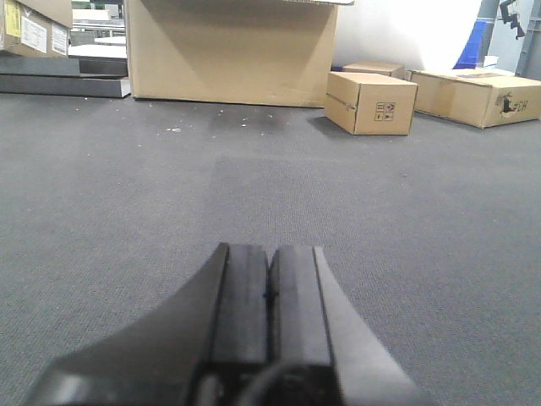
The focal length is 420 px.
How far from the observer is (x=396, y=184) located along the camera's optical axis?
0.556 m

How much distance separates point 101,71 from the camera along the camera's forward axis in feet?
3.212

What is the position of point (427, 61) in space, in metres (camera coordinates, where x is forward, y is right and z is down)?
(1.042, 0.413, -0.305)

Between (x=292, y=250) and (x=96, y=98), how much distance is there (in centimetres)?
91.7

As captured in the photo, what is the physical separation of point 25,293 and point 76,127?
0.460m

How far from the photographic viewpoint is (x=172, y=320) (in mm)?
81

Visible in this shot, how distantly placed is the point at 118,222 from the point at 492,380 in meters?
0.339

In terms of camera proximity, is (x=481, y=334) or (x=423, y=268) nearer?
(x=481, y=334)

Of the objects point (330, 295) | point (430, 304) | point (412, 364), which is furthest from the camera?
point (430, 304)

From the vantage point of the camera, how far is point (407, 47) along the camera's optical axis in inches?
40.36

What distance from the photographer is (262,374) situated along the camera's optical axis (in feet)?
0.250

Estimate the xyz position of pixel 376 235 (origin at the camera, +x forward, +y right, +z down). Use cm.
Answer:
(42.8, 11.9, 5.2)

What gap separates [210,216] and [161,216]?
0.051m

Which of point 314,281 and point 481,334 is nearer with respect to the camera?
point 314,281

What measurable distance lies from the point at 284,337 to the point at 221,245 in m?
0.042

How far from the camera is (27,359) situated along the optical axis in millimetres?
257

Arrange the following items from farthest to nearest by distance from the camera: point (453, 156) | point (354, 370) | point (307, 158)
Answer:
point (453, 156)
point (307, 158)
point (354, 370)

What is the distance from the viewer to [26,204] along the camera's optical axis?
444 mm

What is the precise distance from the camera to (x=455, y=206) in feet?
1.649

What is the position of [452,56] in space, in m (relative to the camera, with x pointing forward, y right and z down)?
(1.168, 0.533, -0.356)

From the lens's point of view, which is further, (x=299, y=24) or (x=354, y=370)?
(x=299, y=24)

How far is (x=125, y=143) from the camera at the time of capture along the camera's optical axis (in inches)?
25.55

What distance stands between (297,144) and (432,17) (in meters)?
0.575
